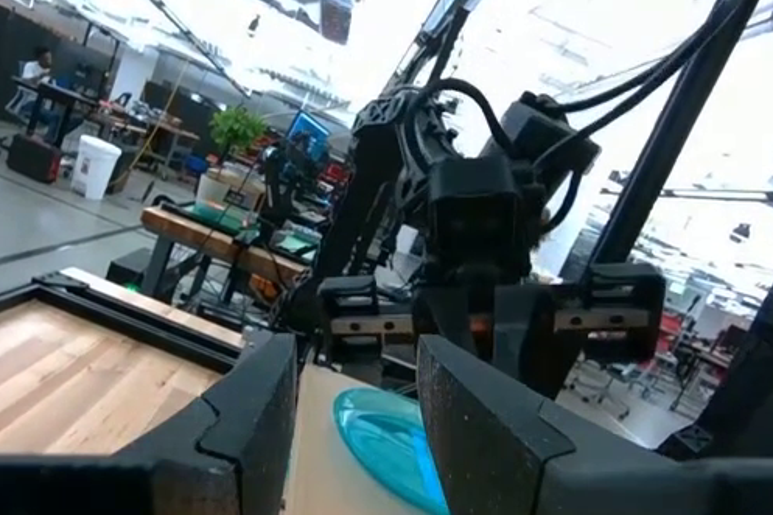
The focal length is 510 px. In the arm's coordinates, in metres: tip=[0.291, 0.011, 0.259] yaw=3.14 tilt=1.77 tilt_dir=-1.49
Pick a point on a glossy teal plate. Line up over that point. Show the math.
Glossy teal plate: at (378, 419)
Where the gripper would land: below the picture
Gap right in the picture ≈ 0.083 m
Gap up in the picture ≈ 0.265 m
Picture right, in the arm's axes = (cos(yaw), sin(yaw)) = (cos(3.14), sin(3.14)) = (-1.000, 0.002)
Picture up, in the arm's axes = (-sin(yaw), cos(yaw)) = (-0.002, -1.000)
Move = gap right * picture right + gap up * picture up = 0.083 * (-1.000, 0.002) + 0.265 * (-0.002, -1.000) = (-0.084, -0.265) m
New position = tip + move = (0.291, 0.011) + (-0.084, -0.265) = (0.207, -0.254) m
Length of the move = sqrt((-0.084)^2 + (-0.265)^2) = 0.278 m
Already lined up (within 0.02 m)? 0.278 >= 0.02, so no
